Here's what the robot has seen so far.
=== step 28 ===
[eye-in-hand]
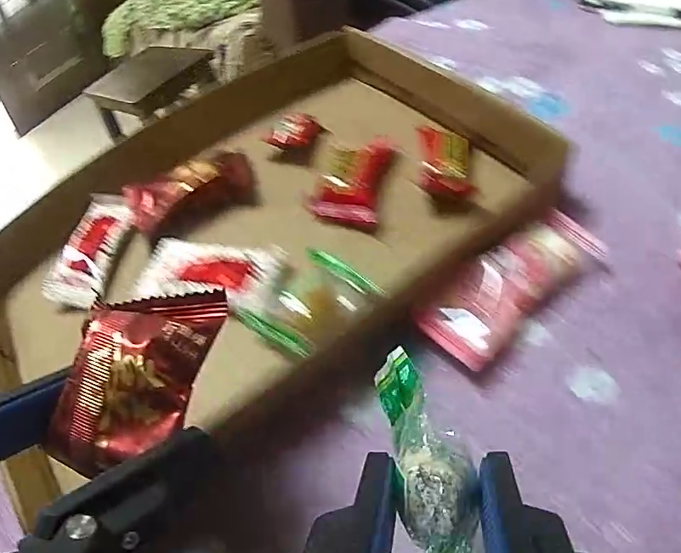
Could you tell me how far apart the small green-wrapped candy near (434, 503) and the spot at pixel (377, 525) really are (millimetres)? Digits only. 18
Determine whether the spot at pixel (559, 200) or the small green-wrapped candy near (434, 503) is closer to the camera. small green-wrapped candy near (434, 503)
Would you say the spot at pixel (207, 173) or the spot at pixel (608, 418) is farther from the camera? spot at pixel (207, 173)
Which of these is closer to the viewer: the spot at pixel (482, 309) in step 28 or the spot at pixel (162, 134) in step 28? spot at pixel (482, 309) in step 28
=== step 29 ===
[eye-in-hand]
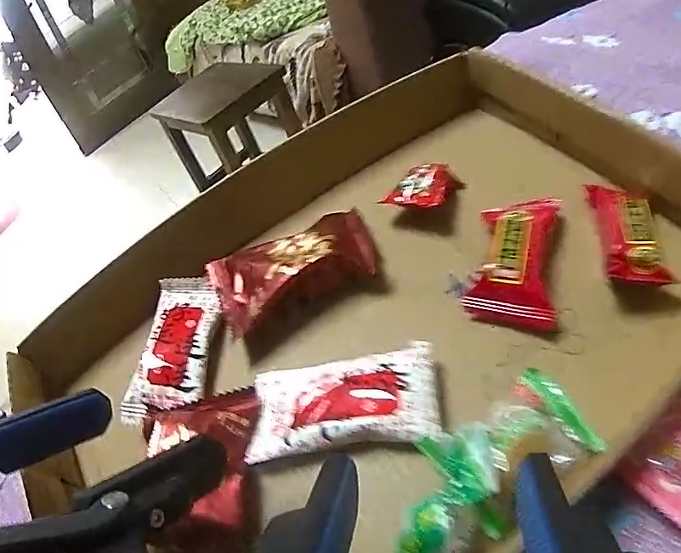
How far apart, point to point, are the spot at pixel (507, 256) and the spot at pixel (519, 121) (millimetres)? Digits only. 117
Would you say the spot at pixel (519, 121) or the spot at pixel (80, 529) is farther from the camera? spot at pixel (519, 121)
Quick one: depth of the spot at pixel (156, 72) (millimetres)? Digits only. 2762
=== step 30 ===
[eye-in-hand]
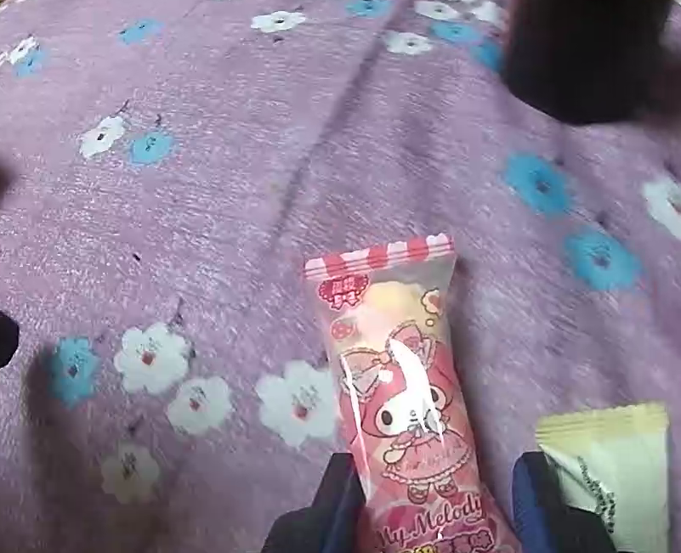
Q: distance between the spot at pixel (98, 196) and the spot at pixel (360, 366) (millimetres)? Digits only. 133
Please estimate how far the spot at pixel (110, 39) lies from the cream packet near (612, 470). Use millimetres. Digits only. 310
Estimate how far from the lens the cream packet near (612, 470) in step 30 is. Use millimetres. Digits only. 106
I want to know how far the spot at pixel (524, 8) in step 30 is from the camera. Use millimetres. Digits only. 150
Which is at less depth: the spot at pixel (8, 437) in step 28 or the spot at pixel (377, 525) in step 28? spot at pixel (377, 525) in step 28
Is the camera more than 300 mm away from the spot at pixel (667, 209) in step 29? No
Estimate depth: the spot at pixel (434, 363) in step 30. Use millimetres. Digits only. 118
